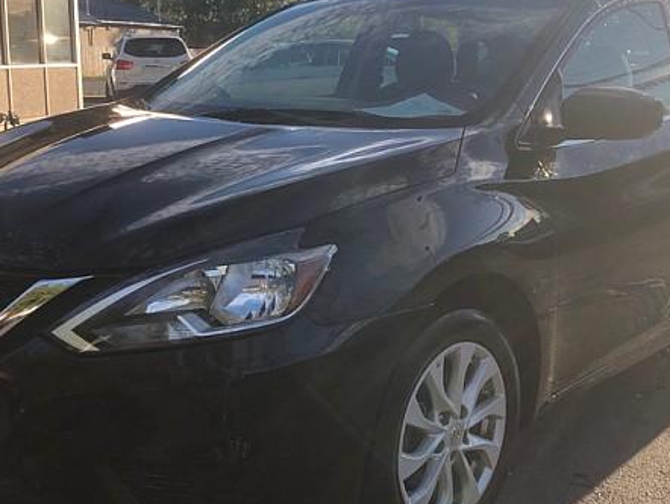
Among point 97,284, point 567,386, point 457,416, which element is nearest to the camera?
point 97,284

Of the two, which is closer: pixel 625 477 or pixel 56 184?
pixel 56 184

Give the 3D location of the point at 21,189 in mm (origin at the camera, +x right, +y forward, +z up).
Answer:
(-906, 2849, 182)

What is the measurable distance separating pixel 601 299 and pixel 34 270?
79.7 inches

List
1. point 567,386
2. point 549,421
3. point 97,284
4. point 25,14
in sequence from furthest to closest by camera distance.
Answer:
point 25,14
point 549,421
point 567,386
point 97,284

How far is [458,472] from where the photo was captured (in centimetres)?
307

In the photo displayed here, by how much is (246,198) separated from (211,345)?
44 cm

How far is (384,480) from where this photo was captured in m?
2.71

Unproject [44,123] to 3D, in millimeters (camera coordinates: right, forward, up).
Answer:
(-1128, 3826, 498)

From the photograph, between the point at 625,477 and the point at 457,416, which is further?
the point at 625,477

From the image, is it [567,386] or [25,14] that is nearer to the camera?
[567,386]

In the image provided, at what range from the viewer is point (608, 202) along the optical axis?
3.56 meters

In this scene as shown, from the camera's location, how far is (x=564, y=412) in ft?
14.1

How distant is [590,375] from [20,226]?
2.12 meters

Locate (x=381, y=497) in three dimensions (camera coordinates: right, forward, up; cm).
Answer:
(12, 273, -66)

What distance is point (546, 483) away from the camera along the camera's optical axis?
361 cm

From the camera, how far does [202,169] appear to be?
2.87 metres

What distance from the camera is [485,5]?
389 centimetres

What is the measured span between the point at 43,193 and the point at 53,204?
11cm

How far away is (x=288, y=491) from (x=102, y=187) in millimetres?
981

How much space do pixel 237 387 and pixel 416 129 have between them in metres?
1.20

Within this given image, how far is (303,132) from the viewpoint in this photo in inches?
127

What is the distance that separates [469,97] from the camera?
11.2 ft
